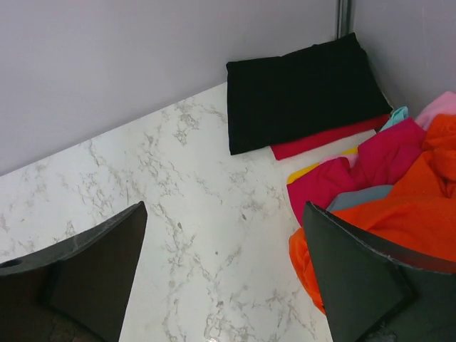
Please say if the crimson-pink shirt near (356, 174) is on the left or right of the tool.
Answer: right
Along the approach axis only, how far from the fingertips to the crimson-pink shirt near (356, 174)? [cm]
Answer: roughly 17.4 centimetres
